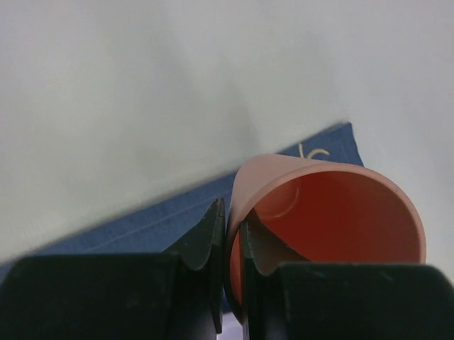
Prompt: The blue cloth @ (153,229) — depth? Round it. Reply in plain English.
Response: The blue cloth @ (153,229) is at a depth of 12 inches.

